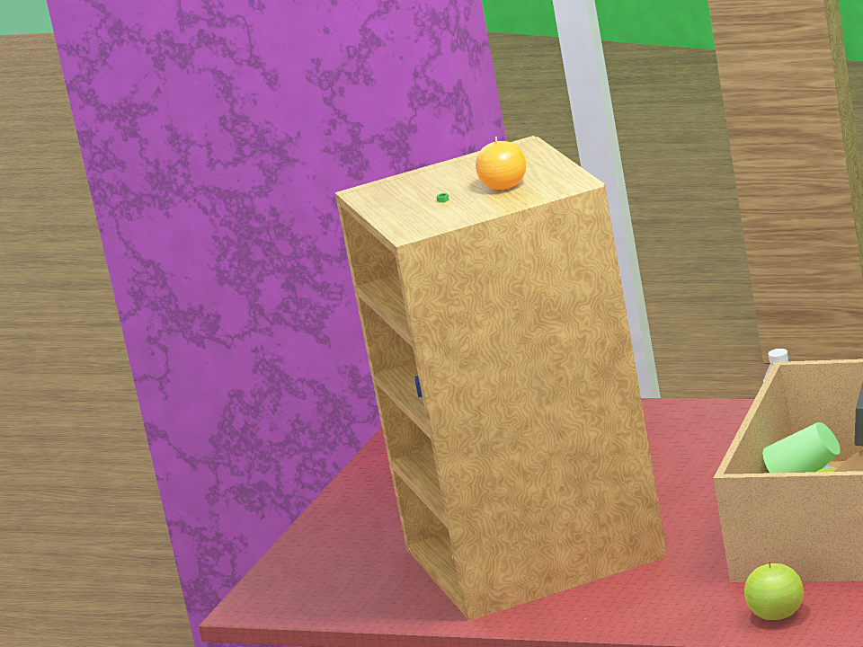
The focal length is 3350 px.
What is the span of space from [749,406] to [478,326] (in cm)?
81.5

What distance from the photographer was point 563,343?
4.833 meters

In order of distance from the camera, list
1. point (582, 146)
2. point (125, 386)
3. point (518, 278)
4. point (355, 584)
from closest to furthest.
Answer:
point (518, 278)
point (355, 584)
point (582, 146)
point (125, 386)

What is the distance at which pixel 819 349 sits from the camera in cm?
720.1

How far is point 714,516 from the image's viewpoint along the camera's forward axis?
5.098 m

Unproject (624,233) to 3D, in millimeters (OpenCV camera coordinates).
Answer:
(396, -186, 6879)

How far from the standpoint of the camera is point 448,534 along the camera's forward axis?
516.7cm

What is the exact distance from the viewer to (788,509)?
15.772ft

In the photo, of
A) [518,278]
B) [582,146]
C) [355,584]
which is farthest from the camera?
[582,146]

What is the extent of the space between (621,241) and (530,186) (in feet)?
6.795

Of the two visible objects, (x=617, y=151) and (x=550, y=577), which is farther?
(x=617, y=151)

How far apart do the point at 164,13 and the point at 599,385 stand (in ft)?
4.369

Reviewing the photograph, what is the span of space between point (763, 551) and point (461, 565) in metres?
0.439

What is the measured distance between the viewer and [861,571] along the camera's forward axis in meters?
4.813

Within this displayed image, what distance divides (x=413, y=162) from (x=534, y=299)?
38.86 inches

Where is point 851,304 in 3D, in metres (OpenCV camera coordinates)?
(0.894, -0.041, 7.126)

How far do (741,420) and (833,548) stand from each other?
0.618 meters

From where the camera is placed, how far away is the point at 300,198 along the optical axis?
5.858m

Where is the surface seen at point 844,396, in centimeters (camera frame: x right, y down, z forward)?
(63.4, 11.2, 514.2)

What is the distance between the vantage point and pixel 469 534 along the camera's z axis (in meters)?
4.878

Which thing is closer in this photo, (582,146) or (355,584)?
(355,584)

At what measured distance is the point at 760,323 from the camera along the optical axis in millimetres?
7233
